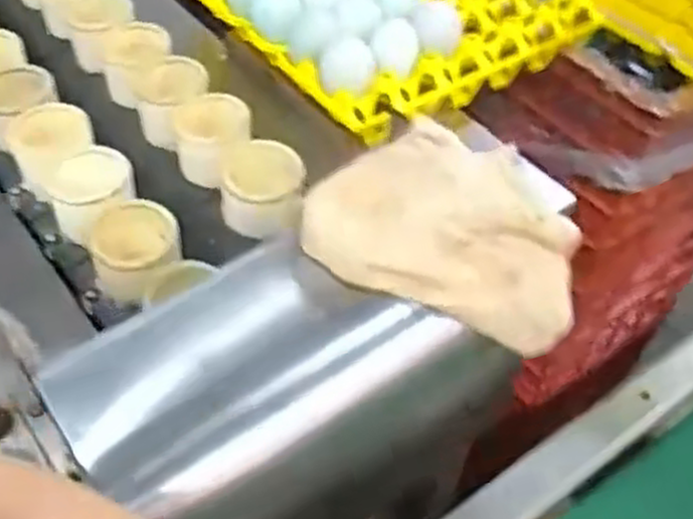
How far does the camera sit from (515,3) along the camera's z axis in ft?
2.580

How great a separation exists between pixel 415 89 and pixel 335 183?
19.4cm

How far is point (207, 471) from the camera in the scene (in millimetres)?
457

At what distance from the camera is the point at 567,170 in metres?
0.789

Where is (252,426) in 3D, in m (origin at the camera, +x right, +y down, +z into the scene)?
(-0.057, 0.101, 0.478)

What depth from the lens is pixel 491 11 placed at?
76.4cm

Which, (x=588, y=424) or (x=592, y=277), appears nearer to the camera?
(x=588, y=424)

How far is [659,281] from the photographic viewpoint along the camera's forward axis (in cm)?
104.5

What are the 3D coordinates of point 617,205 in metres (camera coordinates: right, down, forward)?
(0.257, -0.051, 0.778)

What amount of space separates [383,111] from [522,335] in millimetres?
228

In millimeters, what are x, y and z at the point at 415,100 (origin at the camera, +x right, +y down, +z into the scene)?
(56, -129, 660)

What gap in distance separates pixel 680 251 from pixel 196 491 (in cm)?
76.1

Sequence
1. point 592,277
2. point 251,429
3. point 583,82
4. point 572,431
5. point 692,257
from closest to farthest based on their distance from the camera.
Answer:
point 251,429, point 572,431, point 583,82, point 592,277, point 692,257

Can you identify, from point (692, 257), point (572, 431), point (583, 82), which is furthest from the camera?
point (692, 257)

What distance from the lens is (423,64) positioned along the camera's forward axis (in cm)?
67.9

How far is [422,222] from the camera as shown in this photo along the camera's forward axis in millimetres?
500

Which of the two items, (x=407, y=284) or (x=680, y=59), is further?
(x=680, y=59)

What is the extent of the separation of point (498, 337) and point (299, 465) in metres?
0.151

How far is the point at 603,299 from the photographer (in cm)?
103.8

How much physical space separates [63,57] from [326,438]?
48.4 cm

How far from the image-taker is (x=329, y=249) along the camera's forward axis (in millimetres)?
489

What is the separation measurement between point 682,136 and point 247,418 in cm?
48.5

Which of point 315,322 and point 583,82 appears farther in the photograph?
point 583,82
